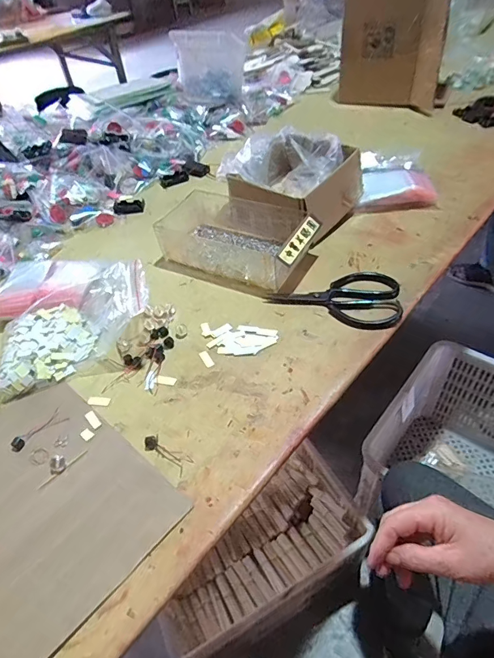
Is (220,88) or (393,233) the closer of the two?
(393,233)

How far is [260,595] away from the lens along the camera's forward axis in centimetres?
83.9

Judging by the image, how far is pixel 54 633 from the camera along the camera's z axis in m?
0.341

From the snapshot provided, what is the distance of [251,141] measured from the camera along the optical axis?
735mm

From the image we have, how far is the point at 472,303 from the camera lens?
1.613 m

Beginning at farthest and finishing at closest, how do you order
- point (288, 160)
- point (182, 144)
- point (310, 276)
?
point (182, 144) > point (288, 160) > point (310, 276)

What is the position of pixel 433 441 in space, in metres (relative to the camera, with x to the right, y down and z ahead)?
(0.546, 0.330, 1.224)

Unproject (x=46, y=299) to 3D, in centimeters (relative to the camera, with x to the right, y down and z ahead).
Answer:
(-28.9, -4.2, 60.1)

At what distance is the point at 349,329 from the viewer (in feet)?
1.818

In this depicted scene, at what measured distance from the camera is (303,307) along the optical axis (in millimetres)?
593

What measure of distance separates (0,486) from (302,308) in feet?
1.387

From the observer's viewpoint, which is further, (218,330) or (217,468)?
(218,330)

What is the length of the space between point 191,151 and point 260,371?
2.204 feet

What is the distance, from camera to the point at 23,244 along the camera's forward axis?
75.9cm

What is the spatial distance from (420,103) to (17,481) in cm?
118.5

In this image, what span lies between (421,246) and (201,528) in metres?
0.536

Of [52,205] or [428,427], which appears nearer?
[52,205]

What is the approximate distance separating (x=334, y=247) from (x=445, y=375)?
25.45 inches

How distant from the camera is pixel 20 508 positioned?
42.8cm

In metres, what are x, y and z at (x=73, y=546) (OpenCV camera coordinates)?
(-0.164, 0.206, 0.395)

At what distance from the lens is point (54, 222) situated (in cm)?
80.0

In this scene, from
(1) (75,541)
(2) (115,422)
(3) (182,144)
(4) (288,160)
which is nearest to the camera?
(1) (75,541)

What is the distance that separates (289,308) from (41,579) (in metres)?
0.417
